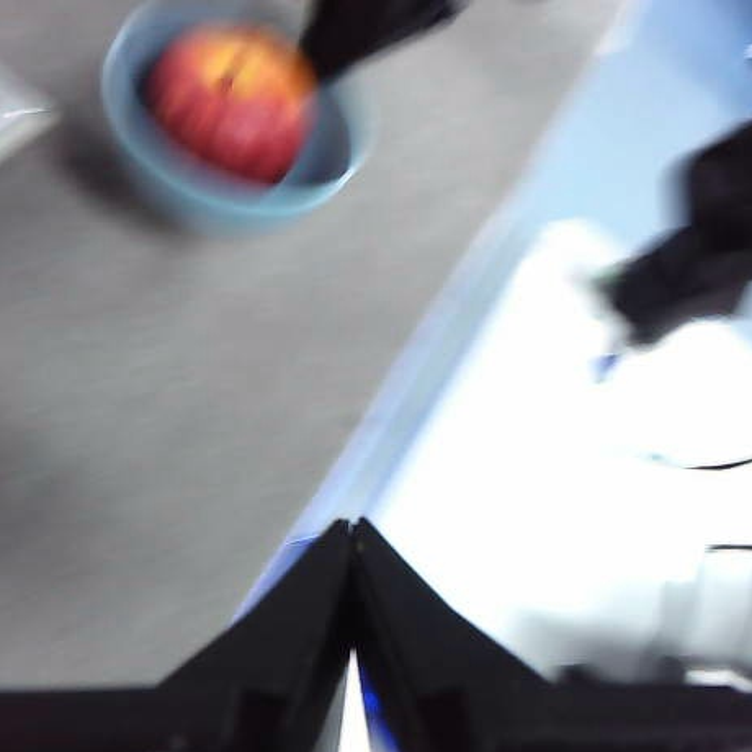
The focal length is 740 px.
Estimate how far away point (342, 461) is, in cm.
40.4
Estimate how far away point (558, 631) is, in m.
0.415
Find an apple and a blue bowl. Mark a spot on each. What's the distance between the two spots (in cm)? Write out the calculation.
Apple: pixel (231, 89), depth ~ 37.5 cm
Blue bowl: pixel (213, 203), depth ~ 36.7 cm
Offset in the image plane ~ 6.0 cm
Depth offset = 37.5 - 36.7 = 0.8 cm
Straight-line distance = sqrt(offset in the image plane**2 + depth offset**2) = sqrt(6.0**2 + 0.8**2) = 6.1 cm
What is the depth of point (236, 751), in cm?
5.6
